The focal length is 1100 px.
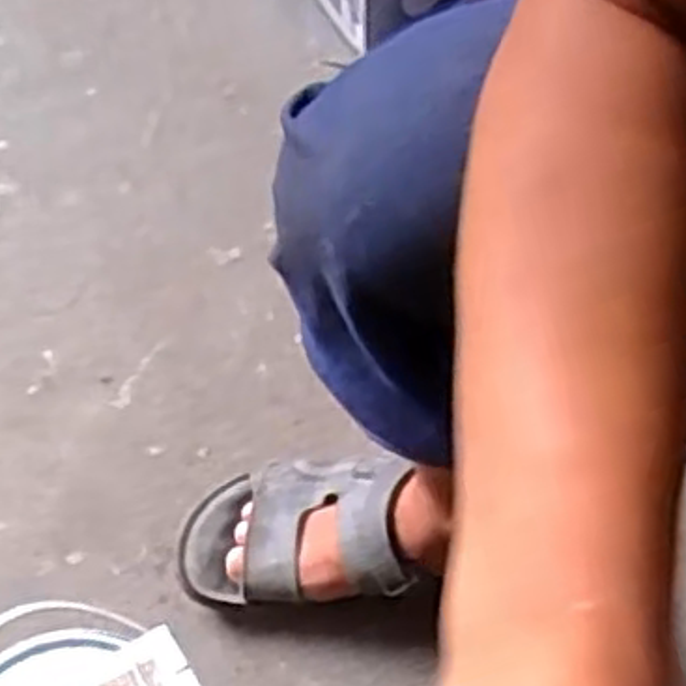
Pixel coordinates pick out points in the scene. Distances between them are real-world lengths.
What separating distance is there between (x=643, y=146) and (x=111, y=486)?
1.974 ft

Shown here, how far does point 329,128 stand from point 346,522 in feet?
1.26

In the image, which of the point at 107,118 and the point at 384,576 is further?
the point at 107,118

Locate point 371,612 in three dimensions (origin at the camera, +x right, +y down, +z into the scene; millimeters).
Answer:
(19, 189, 782)

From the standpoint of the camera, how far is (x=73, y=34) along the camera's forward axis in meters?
1.00

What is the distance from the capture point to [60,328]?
2.913 feet

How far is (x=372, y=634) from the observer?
0.78 m

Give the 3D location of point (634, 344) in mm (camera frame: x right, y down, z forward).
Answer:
(75, 0, 288)

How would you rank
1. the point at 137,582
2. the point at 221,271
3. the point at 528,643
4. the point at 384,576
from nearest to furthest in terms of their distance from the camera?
the point at 528,643, the point at 384,576, the point at 137,582, the point at 221,271

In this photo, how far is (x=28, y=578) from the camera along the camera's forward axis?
2.602 feet

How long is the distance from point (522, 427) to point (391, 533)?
442mm

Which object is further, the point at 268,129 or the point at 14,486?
the point at 268,129

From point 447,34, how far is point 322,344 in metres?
0.15

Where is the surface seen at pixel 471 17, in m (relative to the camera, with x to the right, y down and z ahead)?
(0.050, -0.127, 0.428)

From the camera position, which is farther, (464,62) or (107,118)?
(107,118)

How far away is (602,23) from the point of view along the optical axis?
0.30m

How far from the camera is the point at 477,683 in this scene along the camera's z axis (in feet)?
0.91

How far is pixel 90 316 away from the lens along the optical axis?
0.89m

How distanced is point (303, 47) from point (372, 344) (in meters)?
0.66

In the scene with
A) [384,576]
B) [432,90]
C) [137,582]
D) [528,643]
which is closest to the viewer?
[528,643]

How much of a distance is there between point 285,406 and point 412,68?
1.556 feet

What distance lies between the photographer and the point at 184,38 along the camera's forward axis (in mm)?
1028

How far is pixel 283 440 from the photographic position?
0.84 metres
